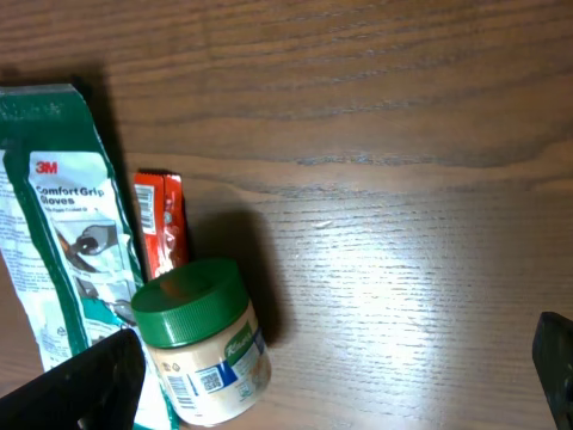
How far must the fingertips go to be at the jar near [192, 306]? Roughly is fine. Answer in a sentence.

The fingertips are 14cm from the jar.

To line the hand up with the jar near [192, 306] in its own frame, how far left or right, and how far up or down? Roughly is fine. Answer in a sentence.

You'd move 7cm left and 6cm down.

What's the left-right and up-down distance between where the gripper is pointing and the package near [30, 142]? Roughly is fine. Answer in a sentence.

Go 20cm left and 1cm up.

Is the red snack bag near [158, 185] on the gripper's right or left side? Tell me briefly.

left

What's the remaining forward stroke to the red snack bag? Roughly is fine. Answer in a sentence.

The red snack bag is 16cm ahead.

